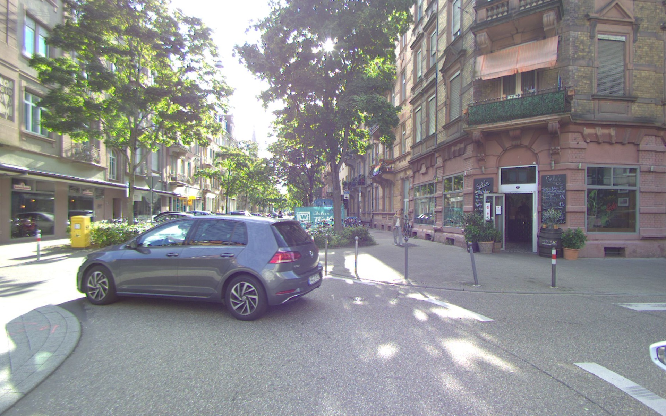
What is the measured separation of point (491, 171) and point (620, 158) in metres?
4.16

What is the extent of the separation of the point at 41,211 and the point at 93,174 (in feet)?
15.4

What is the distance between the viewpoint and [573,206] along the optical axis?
1168 centimetres

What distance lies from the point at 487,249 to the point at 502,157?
3459 mm

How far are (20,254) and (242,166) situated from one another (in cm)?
2747

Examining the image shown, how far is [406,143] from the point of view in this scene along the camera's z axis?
21781 mm

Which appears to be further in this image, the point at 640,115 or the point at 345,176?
the point at 345,176

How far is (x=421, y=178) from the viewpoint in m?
19.1

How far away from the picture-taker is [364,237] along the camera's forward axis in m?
16.8

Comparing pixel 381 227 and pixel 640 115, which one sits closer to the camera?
pixel 640 115

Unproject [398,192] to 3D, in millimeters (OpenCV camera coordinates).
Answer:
(4279, -1211, 23418)

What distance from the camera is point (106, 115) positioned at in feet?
52.6

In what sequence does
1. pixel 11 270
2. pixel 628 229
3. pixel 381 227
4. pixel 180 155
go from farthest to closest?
pixel 180 155 > pixel 381 227 > pixel 628 229 > pixel 11 270

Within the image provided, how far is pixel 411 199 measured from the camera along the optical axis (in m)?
20.8

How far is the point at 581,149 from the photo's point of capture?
1183 cm

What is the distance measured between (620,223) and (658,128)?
3501 millimetres

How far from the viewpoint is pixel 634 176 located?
1196cm

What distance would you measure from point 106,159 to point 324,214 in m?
15.5

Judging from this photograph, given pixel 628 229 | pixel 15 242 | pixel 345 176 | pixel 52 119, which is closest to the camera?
pixel 628 229

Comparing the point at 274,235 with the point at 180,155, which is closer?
the point at 274,235

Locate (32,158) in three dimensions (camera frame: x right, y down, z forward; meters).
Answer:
(-15.00, -2.46, 16.87)

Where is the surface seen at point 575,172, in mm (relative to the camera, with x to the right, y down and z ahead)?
(8189, -1263, 11663)

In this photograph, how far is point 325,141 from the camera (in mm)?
16650
